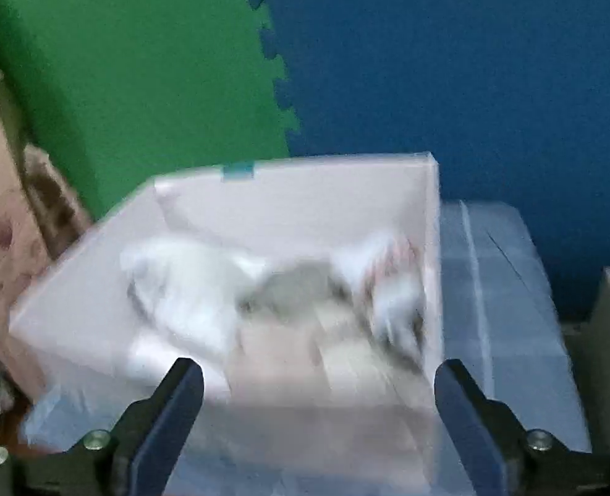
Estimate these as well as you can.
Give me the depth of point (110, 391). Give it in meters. Roughly 0.211 meters.
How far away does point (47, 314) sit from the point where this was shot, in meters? Roughly 0.256 meters.
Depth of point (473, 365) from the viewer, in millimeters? Roughly 255 millimeters.
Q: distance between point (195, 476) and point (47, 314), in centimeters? Roughly 17.4 centimeters.
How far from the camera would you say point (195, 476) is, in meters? Roughly 0.216 meters.
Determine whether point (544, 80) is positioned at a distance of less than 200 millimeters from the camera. No.
